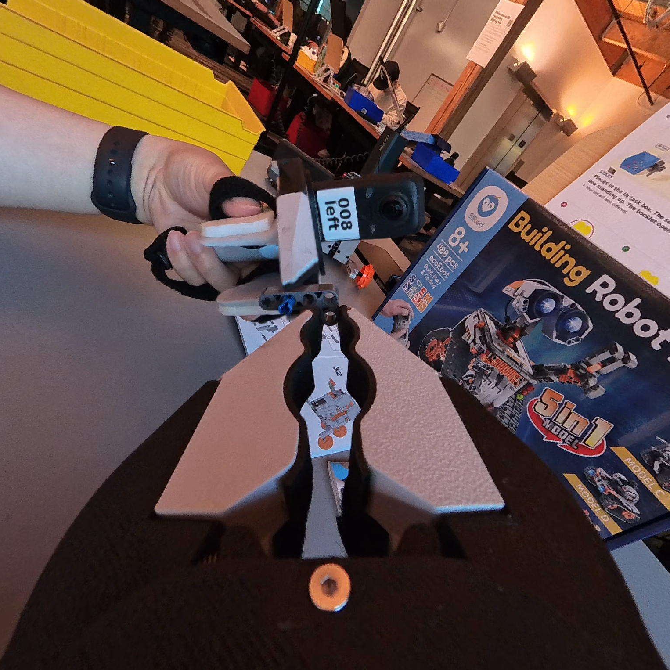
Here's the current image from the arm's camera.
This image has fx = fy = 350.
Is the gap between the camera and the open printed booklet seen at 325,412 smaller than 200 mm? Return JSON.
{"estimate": false}
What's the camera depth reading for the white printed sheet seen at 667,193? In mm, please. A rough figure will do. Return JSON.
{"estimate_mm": 367}
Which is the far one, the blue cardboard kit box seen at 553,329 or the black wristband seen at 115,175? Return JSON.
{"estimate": "blue cardboard kit box"}
